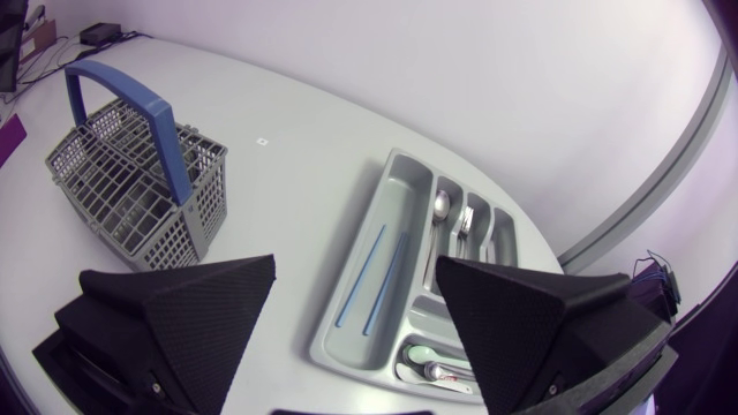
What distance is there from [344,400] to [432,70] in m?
0.631

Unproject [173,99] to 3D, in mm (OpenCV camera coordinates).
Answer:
(-390, -200, 426)

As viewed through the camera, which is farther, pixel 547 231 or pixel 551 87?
pixel 547 231

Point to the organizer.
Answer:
(352, 336)

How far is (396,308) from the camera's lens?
29.7 centimetres

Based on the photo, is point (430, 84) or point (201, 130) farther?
point (430, 84)

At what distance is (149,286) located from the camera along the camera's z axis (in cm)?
4.0

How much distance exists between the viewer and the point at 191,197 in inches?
7.70

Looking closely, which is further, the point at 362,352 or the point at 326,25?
the point at 326,25

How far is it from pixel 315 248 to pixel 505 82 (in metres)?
0.547

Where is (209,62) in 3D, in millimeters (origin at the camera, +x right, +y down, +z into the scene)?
(-400, -354, 556)

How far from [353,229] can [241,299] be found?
313mm

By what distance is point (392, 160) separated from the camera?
427 mm

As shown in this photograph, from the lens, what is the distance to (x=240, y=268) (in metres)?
0.072

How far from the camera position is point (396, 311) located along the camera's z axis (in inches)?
11.55

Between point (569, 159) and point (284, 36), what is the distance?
2.757 feet

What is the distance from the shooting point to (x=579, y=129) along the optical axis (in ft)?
1.636

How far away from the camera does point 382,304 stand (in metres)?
0.317

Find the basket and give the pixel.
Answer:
(133, 178)
